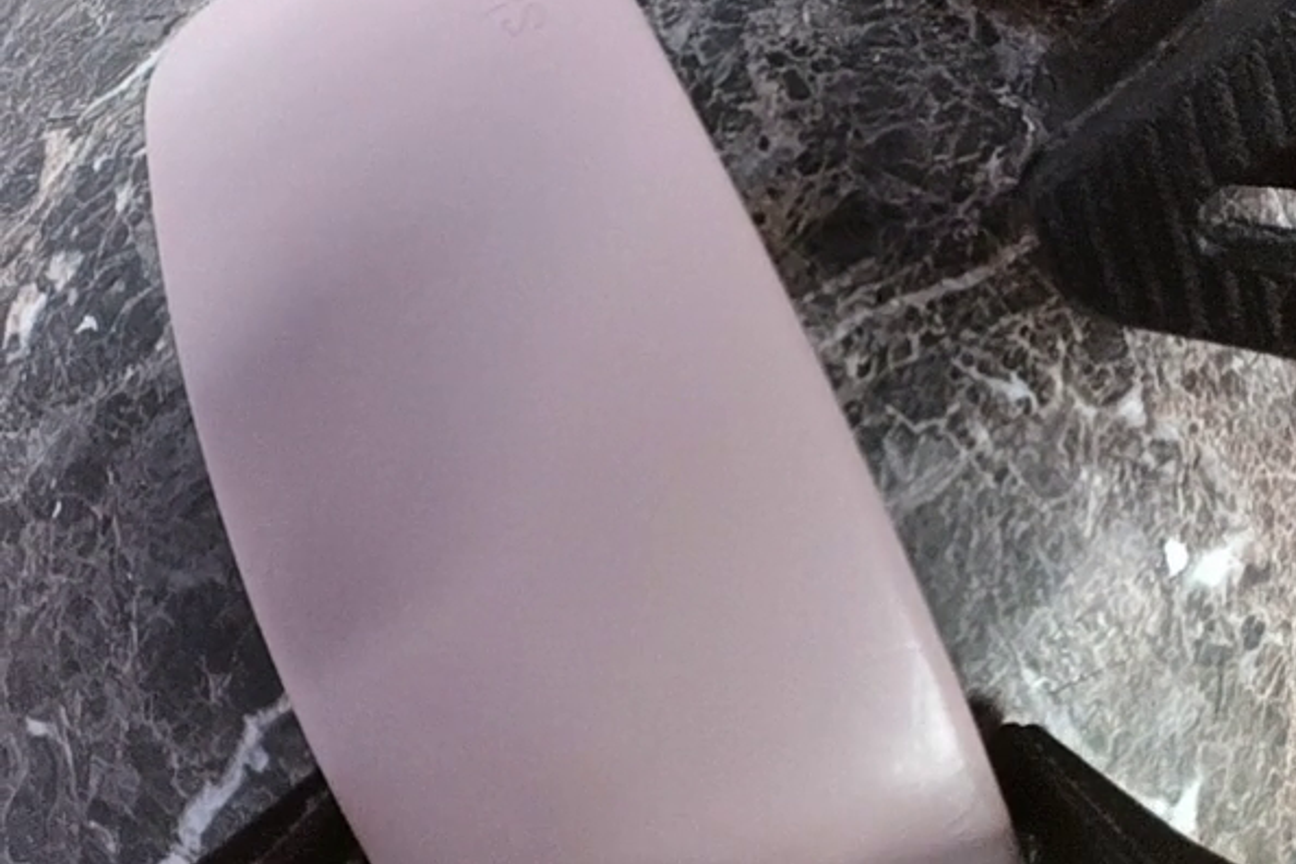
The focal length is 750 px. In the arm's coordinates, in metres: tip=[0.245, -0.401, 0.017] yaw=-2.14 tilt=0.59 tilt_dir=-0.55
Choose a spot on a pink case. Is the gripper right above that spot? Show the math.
Pink case: pixel (607, 651)
Spot straight below the gripper: (697, 783)
Gap right in the picture ≈ -0.008 m
Gap up in the picture ≈ 0.023 m
Picture right, in the arm's axes = (cos(yaw), sin(yaw)) = (cos(-2.14), sin(-2.14)) = (-0.539, -0.842)
Picture up, in the arm's axes = (-sin(yaw), cos(yaw)) = (0.842, -0.539)
Move = gap right · picture right + gap up · picture up = -0.008 · (-0.539, -0.842) + 0.023 · (0.842, -0.539) = (0.024, -0.006) m
Goal = tip + move = (0.245, -0.401) + (0.024, -0.006) = (0.269, -0.407) m
Length of the move = √(0.024² + (-0.006)²) = 0.025 m
Lined up (within 0.02 m)? 0.025 ≥ 0.02, so no
